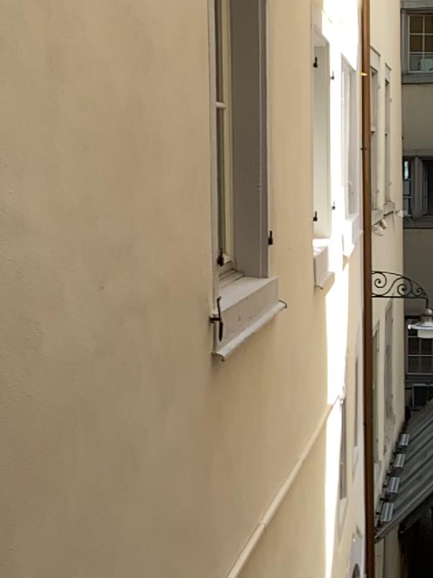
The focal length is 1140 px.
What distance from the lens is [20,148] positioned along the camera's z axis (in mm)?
2390

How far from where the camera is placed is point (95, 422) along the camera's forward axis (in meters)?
2.90

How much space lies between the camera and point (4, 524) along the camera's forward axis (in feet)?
7.71

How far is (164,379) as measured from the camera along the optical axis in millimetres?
3591

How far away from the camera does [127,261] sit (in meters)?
3.13

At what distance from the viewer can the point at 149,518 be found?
339cm

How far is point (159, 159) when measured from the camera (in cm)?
346

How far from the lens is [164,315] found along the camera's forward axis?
3.58 m
